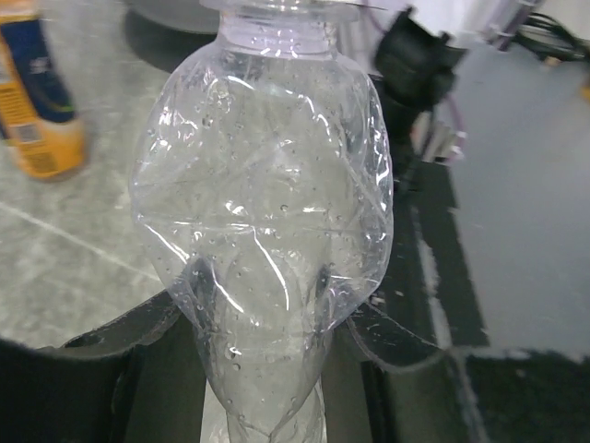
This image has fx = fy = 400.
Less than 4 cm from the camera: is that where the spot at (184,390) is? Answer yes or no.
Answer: No
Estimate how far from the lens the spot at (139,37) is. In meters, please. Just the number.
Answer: 0.524
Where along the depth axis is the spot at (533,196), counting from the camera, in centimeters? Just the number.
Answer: 52.1
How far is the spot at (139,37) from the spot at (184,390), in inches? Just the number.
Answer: 21.5
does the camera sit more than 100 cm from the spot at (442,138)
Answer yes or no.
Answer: No
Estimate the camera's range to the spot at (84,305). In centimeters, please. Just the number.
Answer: 33.5
